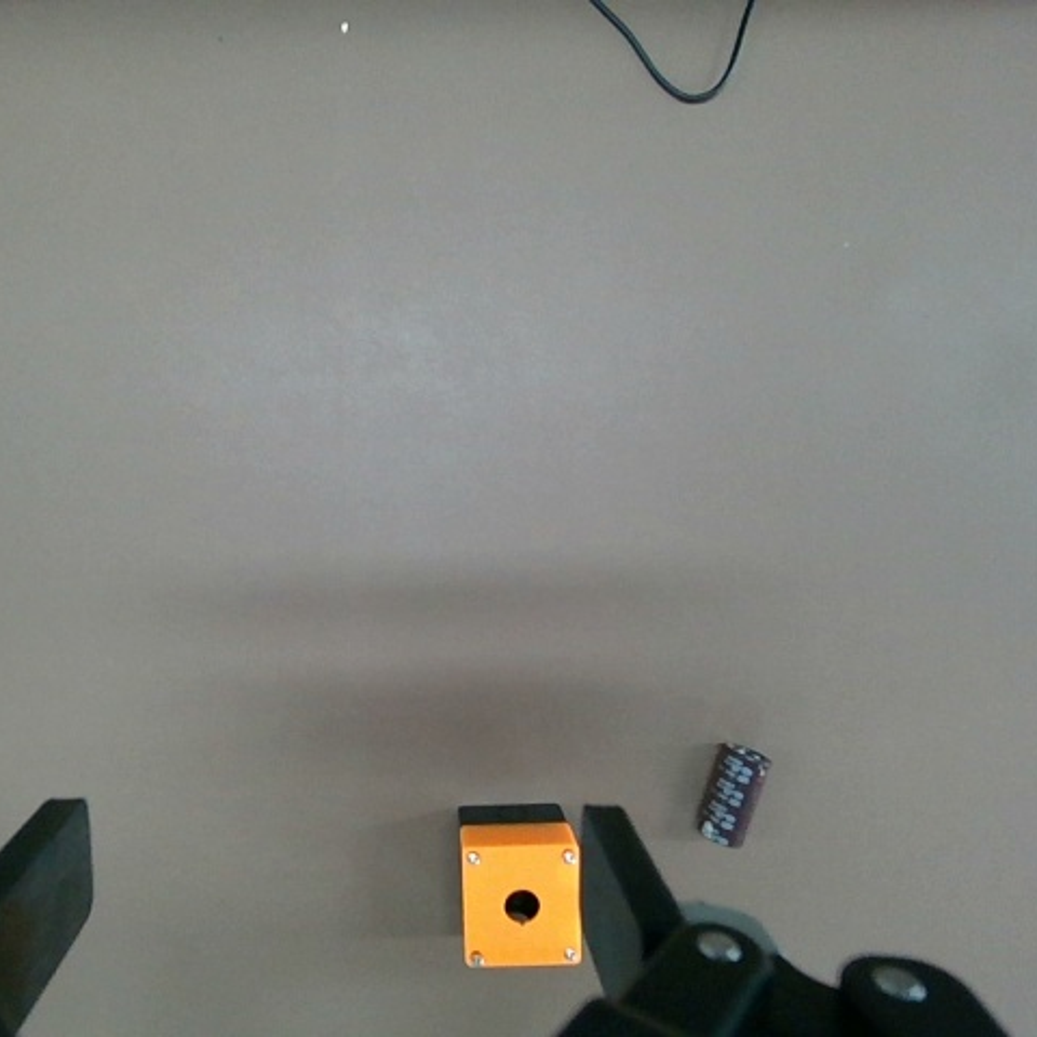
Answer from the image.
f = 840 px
### Say the depth of the dark cylinder. Report lengths in mm. A rough figure will do. Just the number.
542

### From the image, estimate how long the dark cylinder really is. Report lengths in mm. A rough figure will do. Just the number.
68

